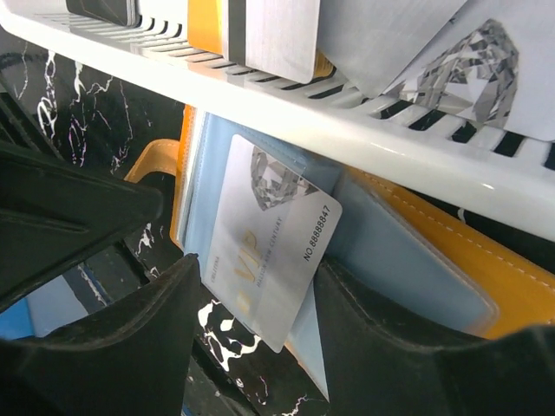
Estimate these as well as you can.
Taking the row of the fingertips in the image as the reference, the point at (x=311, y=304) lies below it.
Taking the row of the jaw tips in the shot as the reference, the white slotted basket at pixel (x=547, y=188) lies above it.
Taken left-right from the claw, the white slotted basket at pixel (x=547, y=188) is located 5.3 cm to the right.
